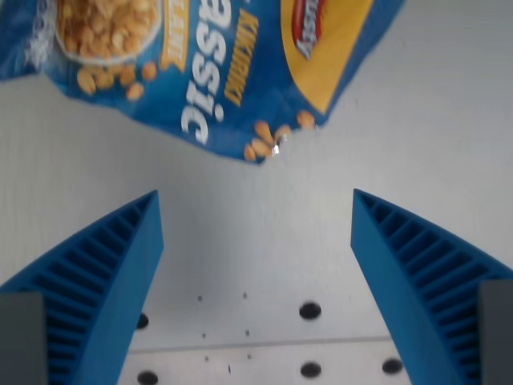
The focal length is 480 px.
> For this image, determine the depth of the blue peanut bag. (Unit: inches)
11.7 inches.
